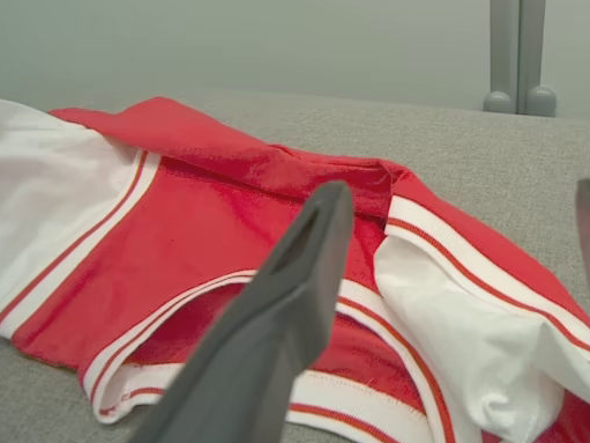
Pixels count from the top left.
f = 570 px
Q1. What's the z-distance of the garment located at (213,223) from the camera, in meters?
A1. approx. 0.323m

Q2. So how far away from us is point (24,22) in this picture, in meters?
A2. approx. 0.967m

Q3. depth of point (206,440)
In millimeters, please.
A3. approx. 70mm

